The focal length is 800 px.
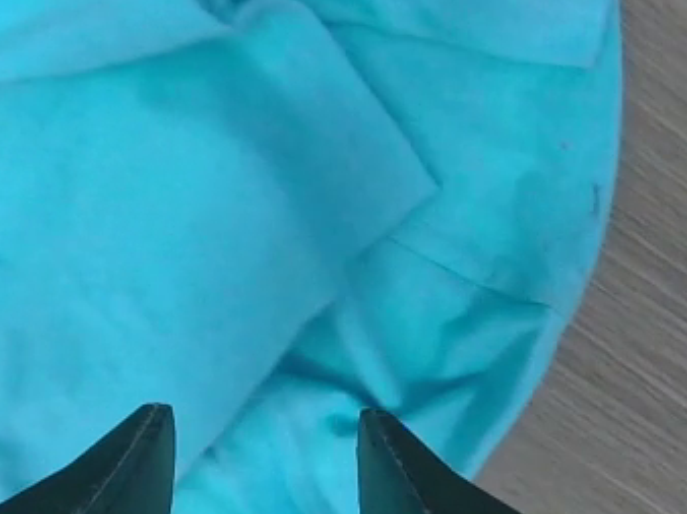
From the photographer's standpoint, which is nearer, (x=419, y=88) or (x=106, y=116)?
(x=106, y=116)

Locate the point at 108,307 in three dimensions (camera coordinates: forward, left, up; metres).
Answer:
(0.224, 0.068, -0.015)

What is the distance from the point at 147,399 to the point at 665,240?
0.538 feet

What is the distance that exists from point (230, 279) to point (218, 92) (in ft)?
0.17

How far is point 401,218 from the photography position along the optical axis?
0.23 meters

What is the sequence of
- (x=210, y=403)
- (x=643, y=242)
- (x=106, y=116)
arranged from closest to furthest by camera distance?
(x=106, y=116) → (x=210, y=403) → (x=643, y=242)

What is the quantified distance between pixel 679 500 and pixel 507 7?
164 millimetres

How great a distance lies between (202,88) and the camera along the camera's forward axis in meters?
0.21

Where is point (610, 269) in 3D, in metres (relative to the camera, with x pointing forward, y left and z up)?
(0.252, -0.081, -0.004)

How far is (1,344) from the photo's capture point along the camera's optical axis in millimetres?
222

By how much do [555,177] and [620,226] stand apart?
3.0cm

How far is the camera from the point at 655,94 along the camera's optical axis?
24.9 cm

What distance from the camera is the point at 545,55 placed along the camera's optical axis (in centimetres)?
23.7

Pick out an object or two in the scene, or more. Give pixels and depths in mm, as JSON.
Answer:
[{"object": "cloth", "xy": [72, 191], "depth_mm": 212}]

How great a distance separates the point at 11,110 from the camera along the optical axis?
8.26 inches

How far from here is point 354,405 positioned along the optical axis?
0.24m

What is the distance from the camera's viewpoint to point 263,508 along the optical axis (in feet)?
0.78

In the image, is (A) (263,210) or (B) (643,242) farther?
(B) (643,242)
